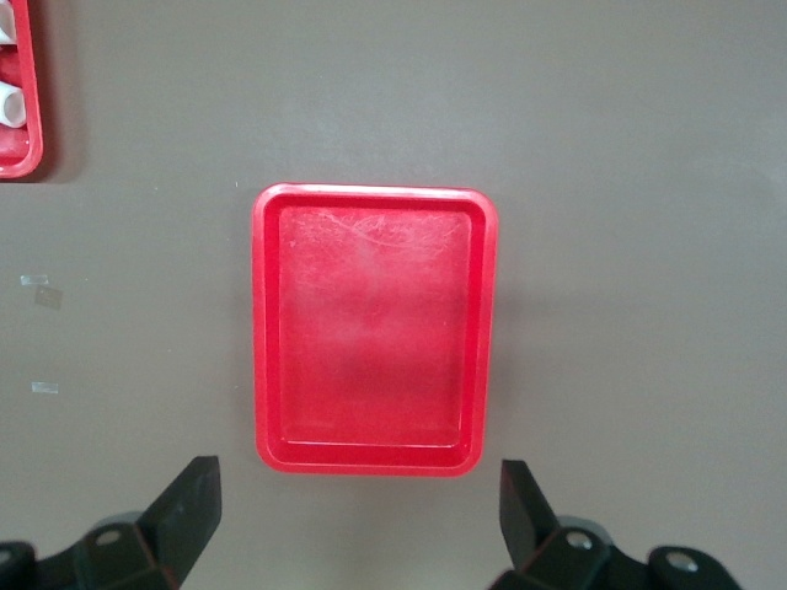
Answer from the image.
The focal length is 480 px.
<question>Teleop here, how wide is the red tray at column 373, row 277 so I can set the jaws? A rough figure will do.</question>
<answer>27 cm.</answer>
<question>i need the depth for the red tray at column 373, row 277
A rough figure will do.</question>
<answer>55 cm.</answer>
